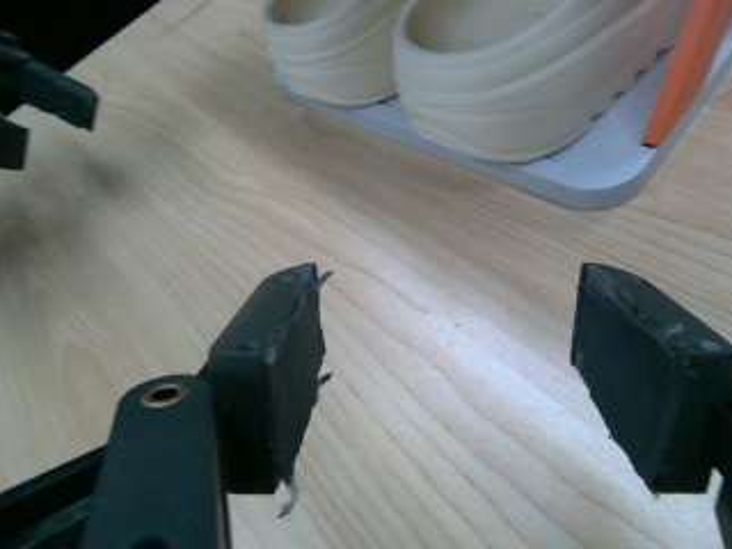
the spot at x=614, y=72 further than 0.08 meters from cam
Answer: yes
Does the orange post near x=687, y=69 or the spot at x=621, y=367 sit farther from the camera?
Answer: The orange post near x=687, y=69 is the farther one.
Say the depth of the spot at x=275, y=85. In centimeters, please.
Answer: 33.9 centimeters, roughly.
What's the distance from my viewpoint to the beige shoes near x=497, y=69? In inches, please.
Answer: Roughly 6.9 inches.
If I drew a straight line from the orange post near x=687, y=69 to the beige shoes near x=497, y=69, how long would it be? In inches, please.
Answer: roughly 2.7 inches
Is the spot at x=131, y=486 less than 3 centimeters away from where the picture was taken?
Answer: no
